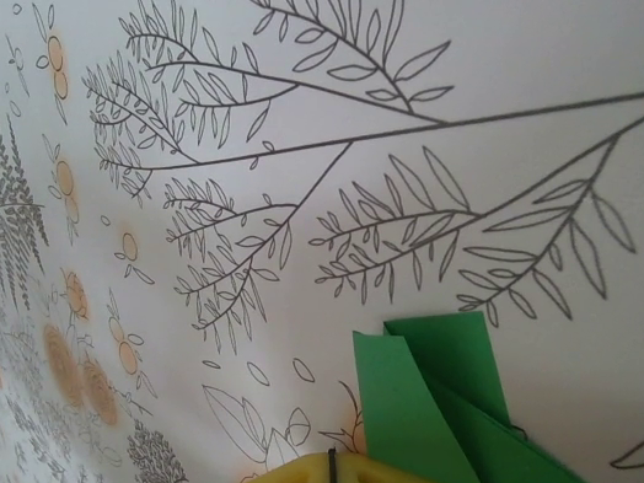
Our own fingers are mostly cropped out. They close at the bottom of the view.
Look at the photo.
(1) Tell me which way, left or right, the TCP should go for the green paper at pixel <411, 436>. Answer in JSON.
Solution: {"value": "right"}
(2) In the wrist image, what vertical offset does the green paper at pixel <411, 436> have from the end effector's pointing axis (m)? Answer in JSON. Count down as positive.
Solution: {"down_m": -0.018}
